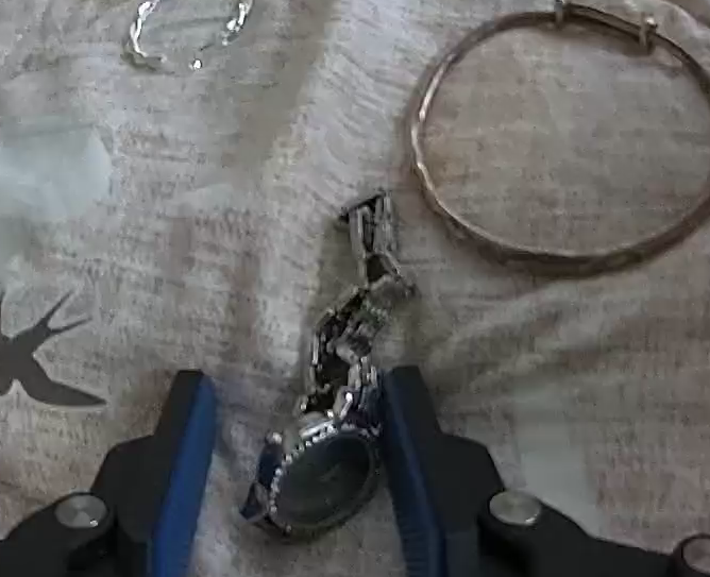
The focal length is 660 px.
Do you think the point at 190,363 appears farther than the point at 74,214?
No

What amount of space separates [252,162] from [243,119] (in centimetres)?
1.4

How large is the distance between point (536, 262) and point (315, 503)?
56mm

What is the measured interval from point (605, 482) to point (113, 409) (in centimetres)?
8.8

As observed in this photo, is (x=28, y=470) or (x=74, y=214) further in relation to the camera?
(x=74, y=214)

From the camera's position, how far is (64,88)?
6.62 inches

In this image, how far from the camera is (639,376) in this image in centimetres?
10.0

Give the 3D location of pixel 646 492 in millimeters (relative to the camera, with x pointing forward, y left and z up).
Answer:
(91, -45, -32)

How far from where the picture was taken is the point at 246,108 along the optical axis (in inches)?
5.68

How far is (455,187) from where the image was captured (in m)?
0.126

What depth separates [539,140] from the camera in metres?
0.126

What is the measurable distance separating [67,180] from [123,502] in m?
0.096

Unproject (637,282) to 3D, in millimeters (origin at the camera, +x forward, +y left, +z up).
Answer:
(108, -50, 0)

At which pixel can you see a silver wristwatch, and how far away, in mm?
(324, 463), 102 mm

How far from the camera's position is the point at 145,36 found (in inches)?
6.70

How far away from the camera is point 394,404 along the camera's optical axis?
104 mm

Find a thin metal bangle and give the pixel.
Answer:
(574,138)

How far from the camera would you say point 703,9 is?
130 millimetres

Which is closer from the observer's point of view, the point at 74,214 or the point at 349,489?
the point at 349,489
